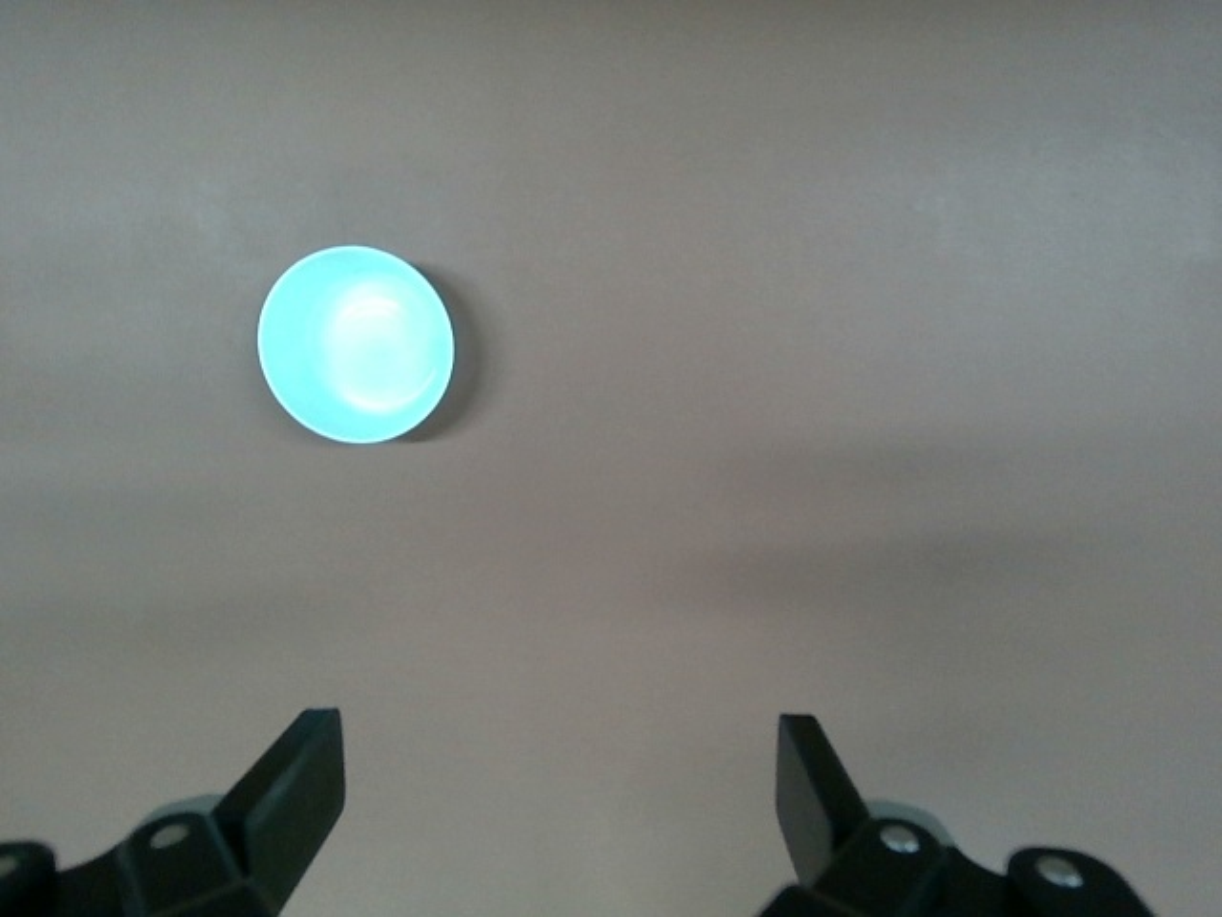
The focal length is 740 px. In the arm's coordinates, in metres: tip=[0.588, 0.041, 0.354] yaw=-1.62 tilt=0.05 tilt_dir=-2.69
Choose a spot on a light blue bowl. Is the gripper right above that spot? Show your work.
Light blue bowl: pixel (354, 325)
Where the gripper would land: (583, 468)
Offset right in the picture ≈ -0.150 m
Offset up in the picture ≈ 0.100 m
Picture right, in the arm's axes = (cos(yaw), sin(yaw)) = (cos(-1.62), sin(-1.62)) = (-0.049, -0.999)
Picture up, in the arm's axes = (-sin(yaw), cos(yaw)) = (0.999, -0.049)
Move = offset right × picture right + offset up × picture up = -0.150 × (-0.049, -0.999) + 0.100 × (0.999, -0.049) = (0.107, 0.145) m
Goal = tip + move = (0.588, 0.041) + (0.107, 0.145) = (0.695, 0.186) m
Distance to move = √(0.107² + 0.145²) = 0.180 m
Lined up (within 0.02 m)? 0.180 ≥ 0.02, so no
